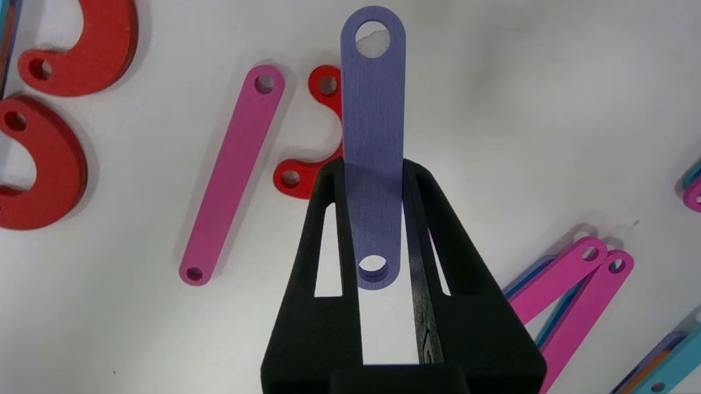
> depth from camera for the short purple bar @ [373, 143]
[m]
It's 0.125 m away.
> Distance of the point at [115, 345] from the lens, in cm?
Approximately 24.1 cm.
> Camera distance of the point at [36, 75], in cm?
Around 17.6 cm.
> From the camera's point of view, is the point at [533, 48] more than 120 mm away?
Yes.
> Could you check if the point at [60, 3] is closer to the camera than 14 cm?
No.
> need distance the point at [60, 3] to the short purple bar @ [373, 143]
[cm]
About 16.2 cm, straight-line.
